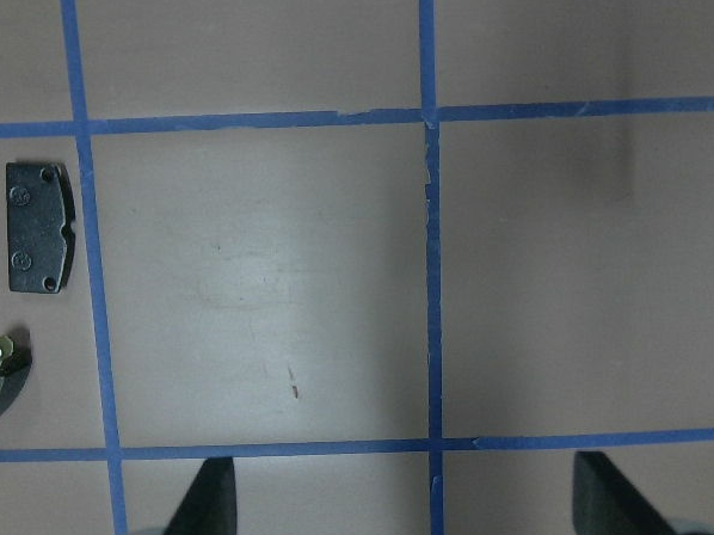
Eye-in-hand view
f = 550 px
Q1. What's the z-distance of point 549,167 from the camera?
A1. 15.1 inches.

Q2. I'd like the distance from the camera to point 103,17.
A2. 14.5 inches.

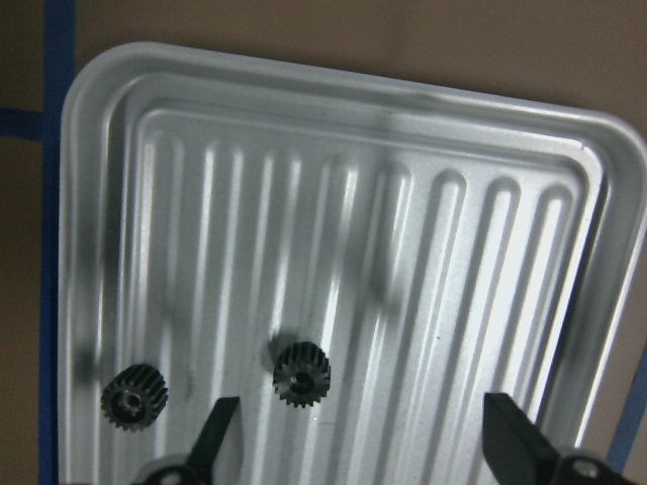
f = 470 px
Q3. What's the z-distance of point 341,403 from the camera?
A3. 7.5 inches.

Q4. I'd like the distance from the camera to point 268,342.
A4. 7.2 inches.

